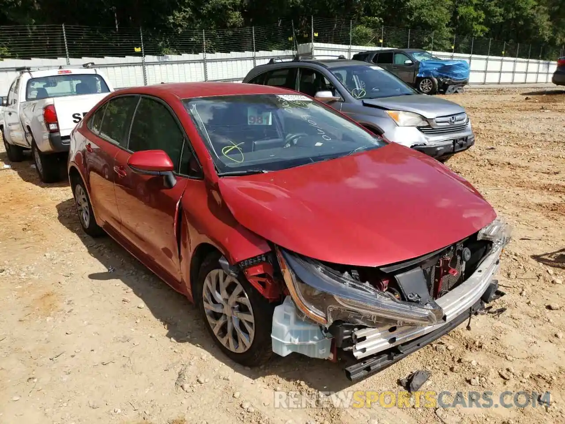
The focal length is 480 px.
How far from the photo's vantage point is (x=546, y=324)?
335 cm

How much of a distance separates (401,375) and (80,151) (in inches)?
152

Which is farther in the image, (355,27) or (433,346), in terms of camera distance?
(355,27)

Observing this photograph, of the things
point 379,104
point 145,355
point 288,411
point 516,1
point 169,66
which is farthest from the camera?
point 516,1

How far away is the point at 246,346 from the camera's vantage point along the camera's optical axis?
286 cm

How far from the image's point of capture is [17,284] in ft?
14.3

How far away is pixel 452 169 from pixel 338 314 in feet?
19.0

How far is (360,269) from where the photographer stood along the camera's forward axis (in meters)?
2.56

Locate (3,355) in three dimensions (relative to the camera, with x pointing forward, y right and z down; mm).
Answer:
(3299, -1932, 994)

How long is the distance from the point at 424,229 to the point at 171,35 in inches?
955

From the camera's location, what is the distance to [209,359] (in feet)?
10.2

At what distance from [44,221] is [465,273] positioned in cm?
517

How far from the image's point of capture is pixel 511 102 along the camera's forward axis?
16297 mm

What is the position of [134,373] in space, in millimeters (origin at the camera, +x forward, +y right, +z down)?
(3051, -945, 1033)

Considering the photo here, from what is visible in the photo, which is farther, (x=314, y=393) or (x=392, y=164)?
(x=392, y=164)

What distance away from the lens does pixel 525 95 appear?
19.3 m

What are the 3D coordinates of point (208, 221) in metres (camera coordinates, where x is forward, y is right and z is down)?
(2.94, -0.46, 0.06)

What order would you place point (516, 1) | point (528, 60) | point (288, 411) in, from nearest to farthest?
point (288, 411) → point (528, 60) → point (516, 1)

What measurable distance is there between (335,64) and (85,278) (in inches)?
209

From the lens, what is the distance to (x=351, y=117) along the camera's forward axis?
718cm

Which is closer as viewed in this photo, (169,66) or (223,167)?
(223,167)

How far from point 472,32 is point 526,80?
12.3m

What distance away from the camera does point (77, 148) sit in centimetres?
509
